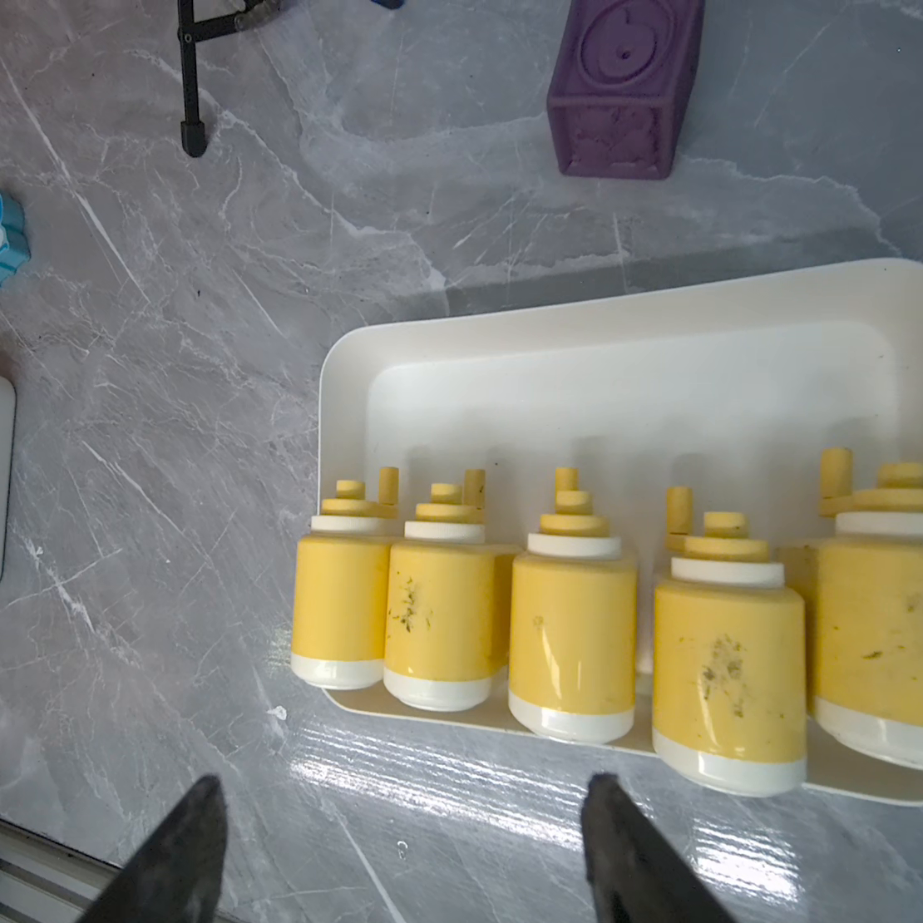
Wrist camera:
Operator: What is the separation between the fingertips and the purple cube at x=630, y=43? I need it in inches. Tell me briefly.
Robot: 11.4 inches away.
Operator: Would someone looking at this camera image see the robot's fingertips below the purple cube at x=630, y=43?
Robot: Yes.
